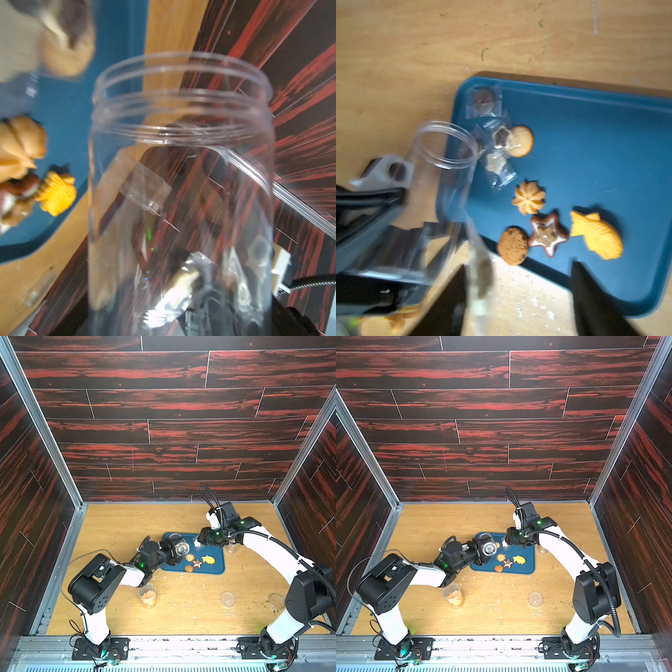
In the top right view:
Guess how far the cookies at 548,234 is from the lens.
(1) 0.43m
(2) 0.82m
(3) 0.22m
3
In this wrist-cam shot, is the tray at 623,130 on the left or the right side of the fingers?
(1) left
(2) right
2
In the gripper's own coordinates, how far up or down is the tray at 623,130 from its approach axis?
(1) 0.03m up
(2) 0.03m down
1
How far does the hand have to reach forward to get level with the tray at 623,130?
(1) 0.15m
(2) 0.30m
(3) 0.07m
(4) 0.03m
1
Relative to where the hand is now, is the cookies at 548,234 left or right?
(1) left
(2) right
2
